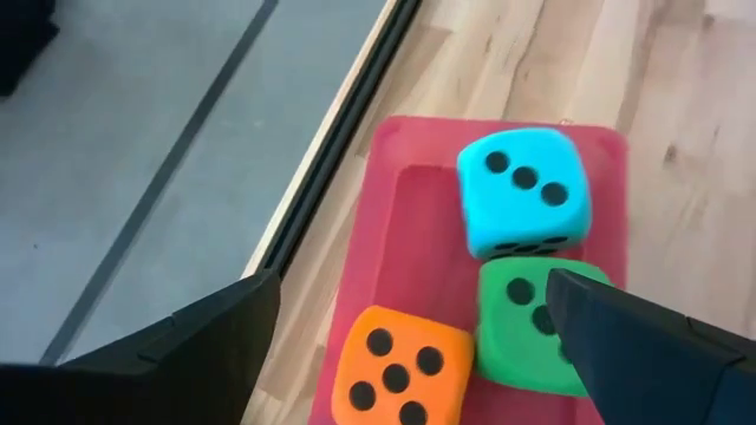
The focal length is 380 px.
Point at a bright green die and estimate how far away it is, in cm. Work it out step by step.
Location: (523, 361)
Edge pixels: (528, 388), (548, 258)
Span in pixels = √((548 − 528)² + (388 − 258)²) = 132 px
Actual span ≈ 7.8 cm
Depth = focal length × actual span ÷ span in pixels = 380 × 7.8 ÷ 132 = 22.5 cm
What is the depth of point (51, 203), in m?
1.598
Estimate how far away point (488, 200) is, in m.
0.257
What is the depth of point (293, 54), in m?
1.598
